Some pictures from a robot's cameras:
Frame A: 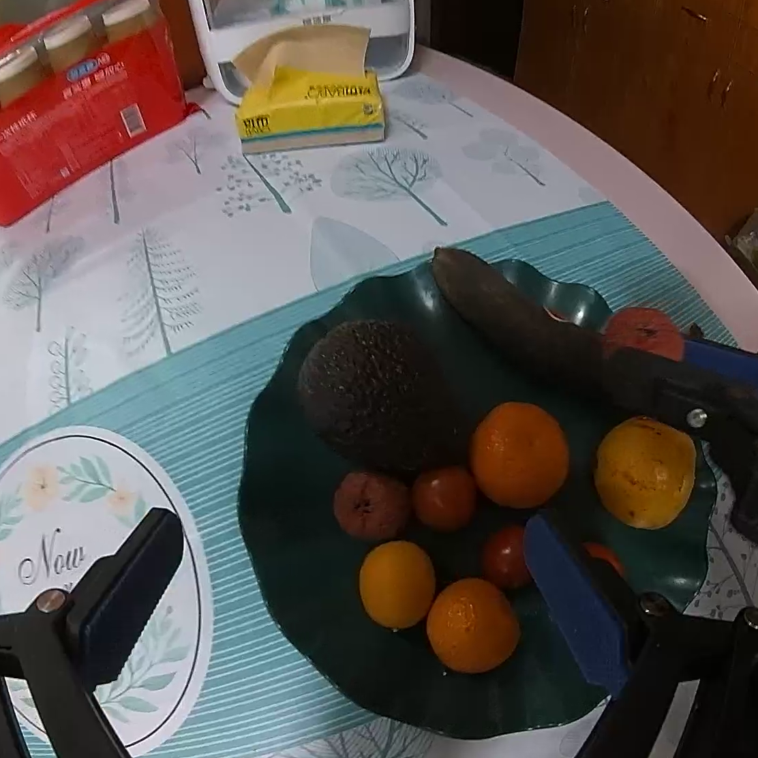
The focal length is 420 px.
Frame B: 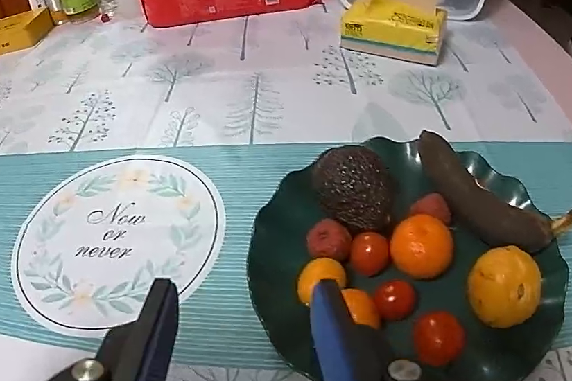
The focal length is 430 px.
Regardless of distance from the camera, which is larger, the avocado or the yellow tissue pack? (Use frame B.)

the yellow tissue pack

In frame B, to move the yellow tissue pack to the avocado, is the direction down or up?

down

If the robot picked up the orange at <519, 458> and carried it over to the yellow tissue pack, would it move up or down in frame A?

up

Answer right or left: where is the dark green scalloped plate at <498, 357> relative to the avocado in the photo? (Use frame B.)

right

